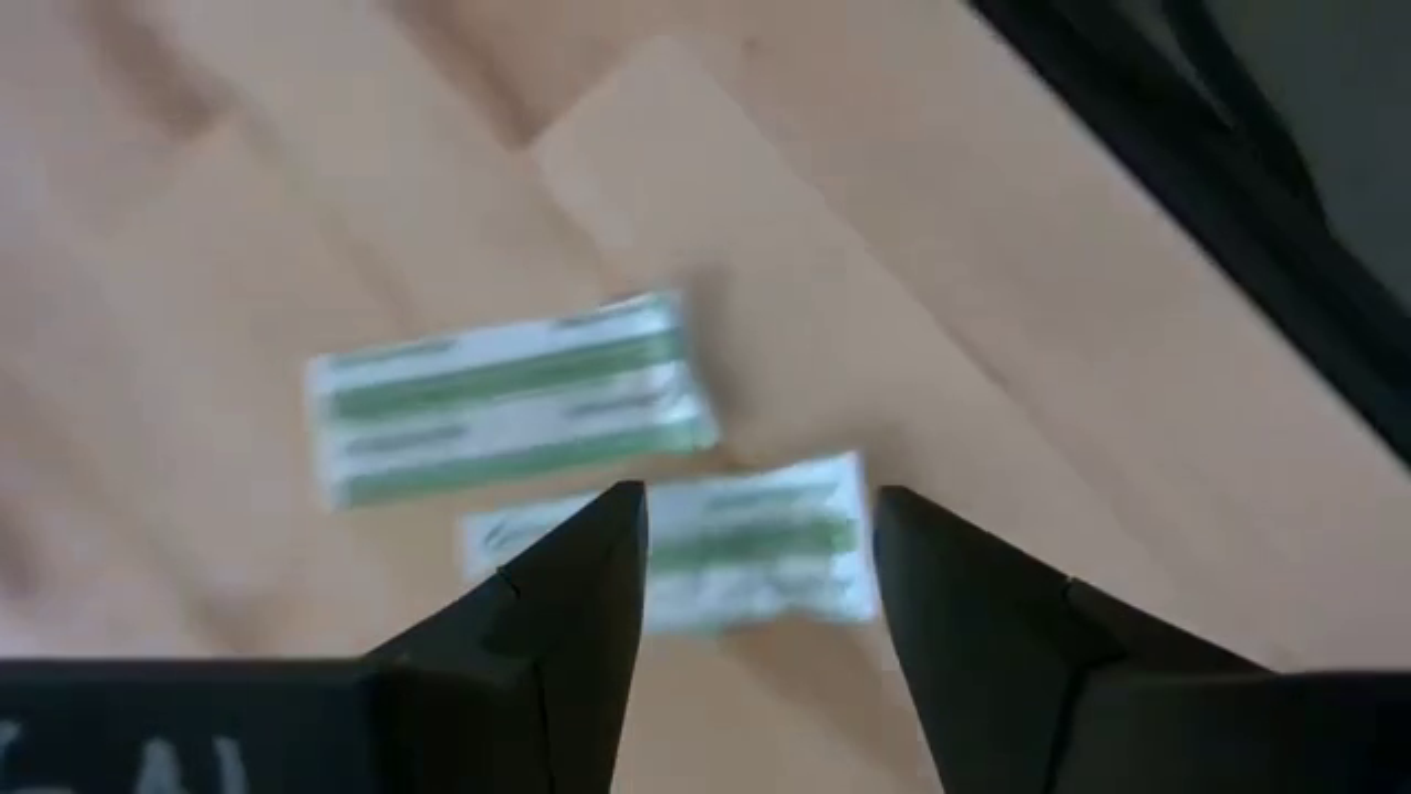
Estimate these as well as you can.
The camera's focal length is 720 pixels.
Compute the real length of the thin paper packet at [481, 406]. Answer: 9.0 cm.
What's the grasp width for the thin paper packet at [481, 406]? Answer: 3.5 cm.
What's the range from the camera to the thin paper packet at [481, 406]? Answer: 16.4 cm.
